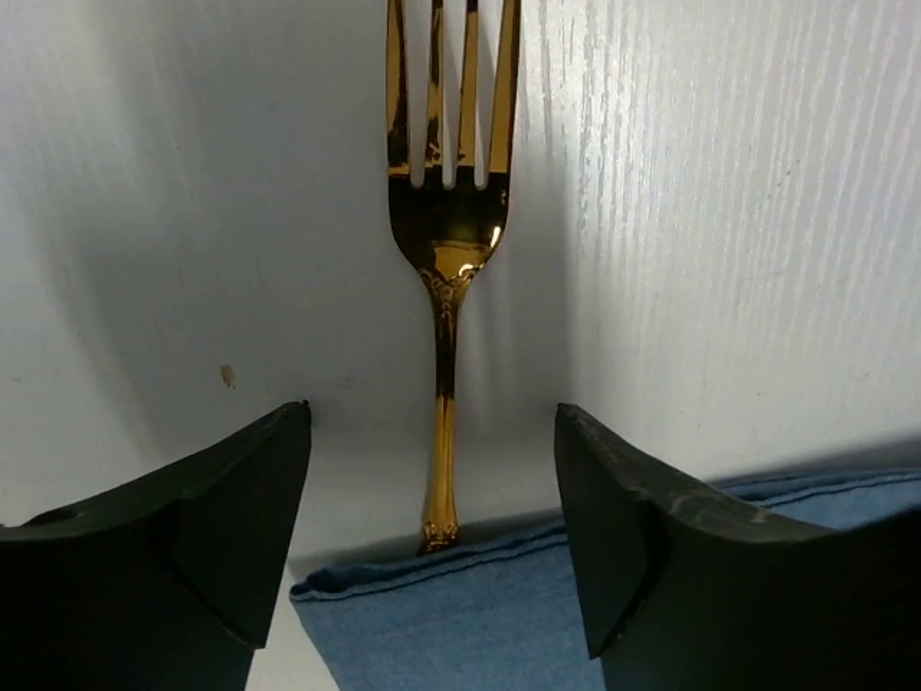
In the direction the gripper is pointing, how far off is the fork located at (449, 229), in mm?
18 millimeters
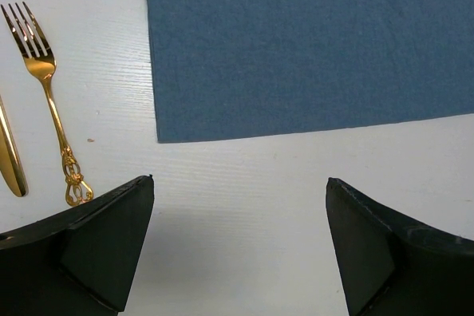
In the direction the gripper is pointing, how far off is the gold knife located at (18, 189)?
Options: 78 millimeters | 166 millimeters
78 millimeters
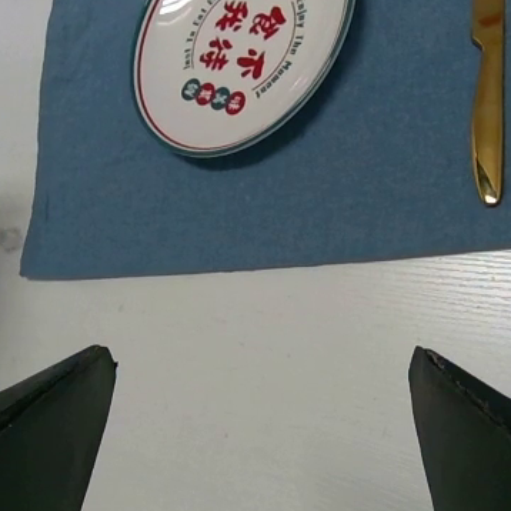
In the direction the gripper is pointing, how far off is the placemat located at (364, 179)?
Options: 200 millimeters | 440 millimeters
200 millimeters
